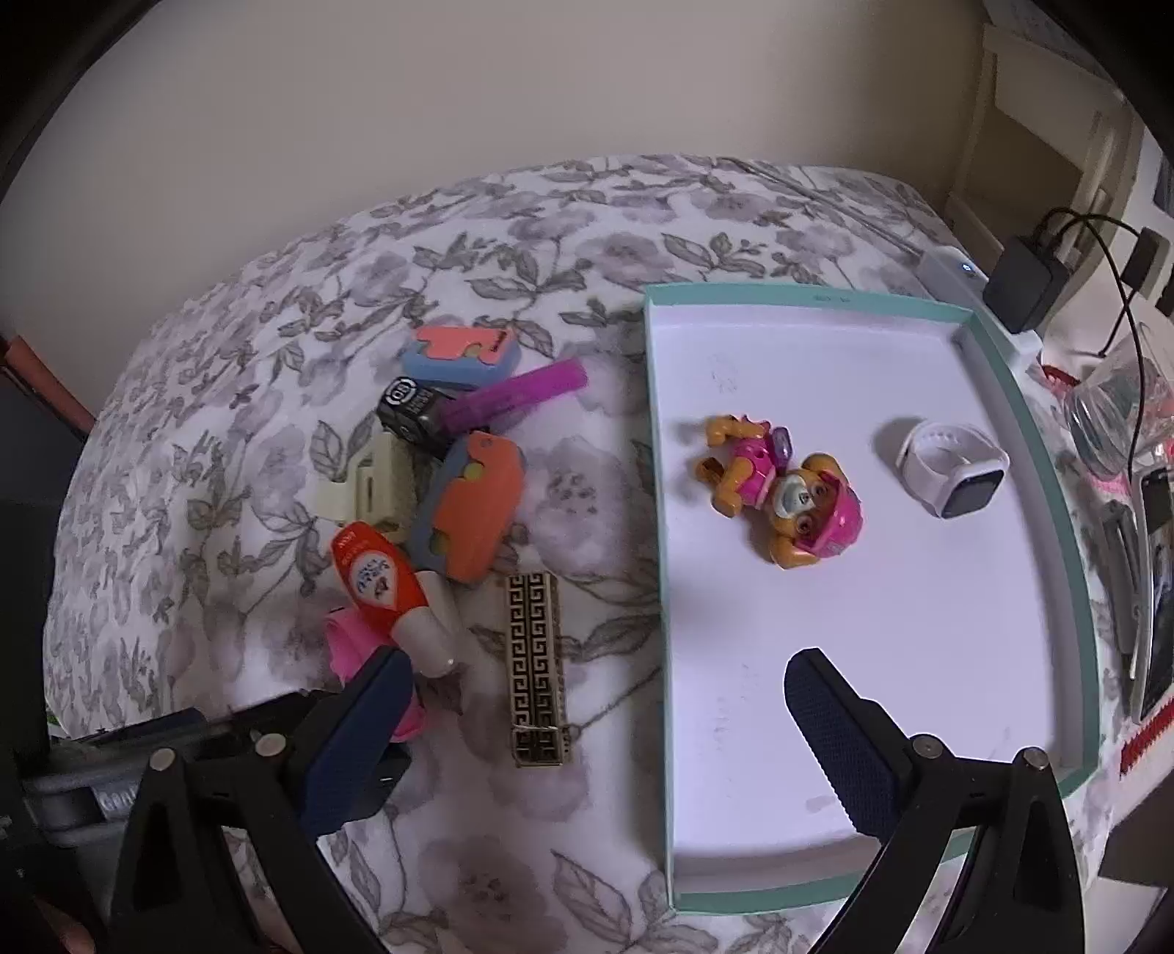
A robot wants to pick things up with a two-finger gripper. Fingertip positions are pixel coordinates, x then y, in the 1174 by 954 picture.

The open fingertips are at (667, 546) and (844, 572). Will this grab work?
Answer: No

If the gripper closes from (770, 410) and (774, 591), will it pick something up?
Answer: Yes

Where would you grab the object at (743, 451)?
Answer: [[681, 511], [853, 483]]

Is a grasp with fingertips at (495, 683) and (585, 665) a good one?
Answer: Yes

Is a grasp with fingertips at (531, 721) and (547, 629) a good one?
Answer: No

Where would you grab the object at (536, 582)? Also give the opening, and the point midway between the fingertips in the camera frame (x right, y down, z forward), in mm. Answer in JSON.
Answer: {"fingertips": [[490, 674], [588, 667]], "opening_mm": 43, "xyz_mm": [-24, 64, 180]}

